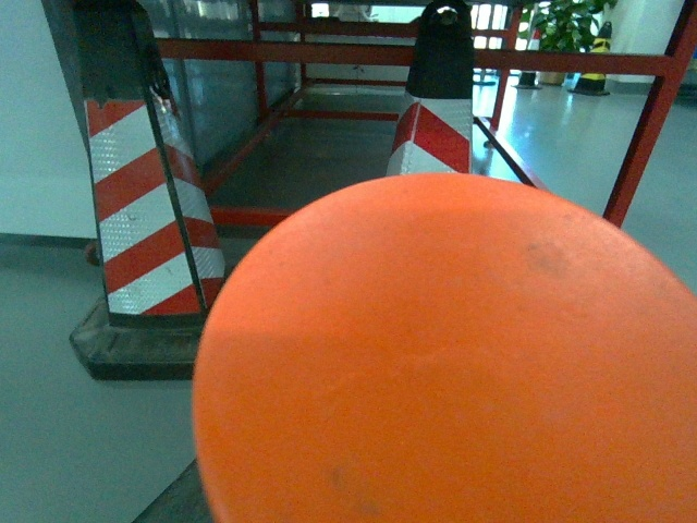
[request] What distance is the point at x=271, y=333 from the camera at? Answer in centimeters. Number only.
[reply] 8.4
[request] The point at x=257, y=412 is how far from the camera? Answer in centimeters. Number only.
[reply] 7.4
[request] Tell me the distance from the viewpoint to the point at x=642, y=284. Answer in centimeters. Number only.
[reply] 8.7
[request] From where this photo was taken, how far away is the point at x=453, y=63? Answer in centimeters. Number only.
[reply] 72.2
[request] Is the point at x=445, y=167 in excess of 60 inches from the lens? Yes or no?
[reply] no
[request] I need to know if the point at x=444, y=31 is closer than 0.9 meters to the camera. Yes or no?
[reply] yes
